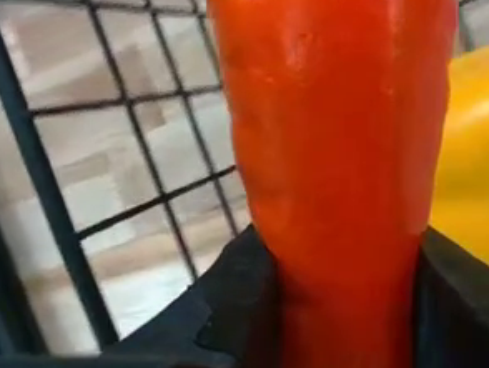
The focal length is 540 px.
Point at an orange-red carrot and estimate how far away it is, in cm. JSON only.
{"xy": [326, 95], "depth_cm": 7.5}
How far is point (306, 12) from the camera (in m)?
0.071
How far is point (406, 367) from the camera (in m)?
0.090
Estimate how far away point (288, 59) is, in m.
0.074
